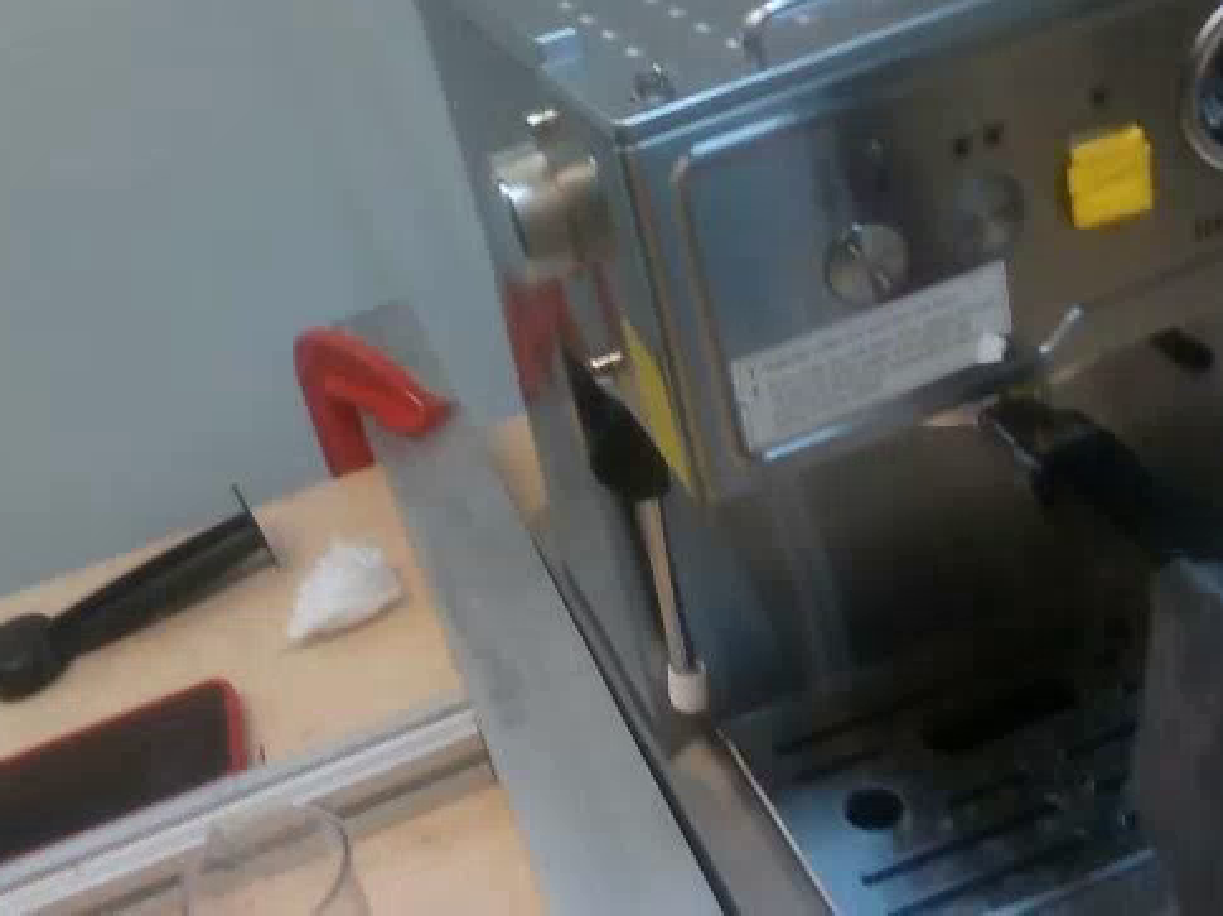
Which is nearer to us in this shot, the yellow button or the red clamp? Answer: The yellow button
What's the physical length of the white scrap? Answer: 53 mm
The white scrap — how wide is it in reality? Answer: 36 mm
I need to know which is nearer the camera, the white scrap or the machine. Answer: The machine
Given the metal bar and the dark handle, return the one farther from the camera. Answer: The metal bar
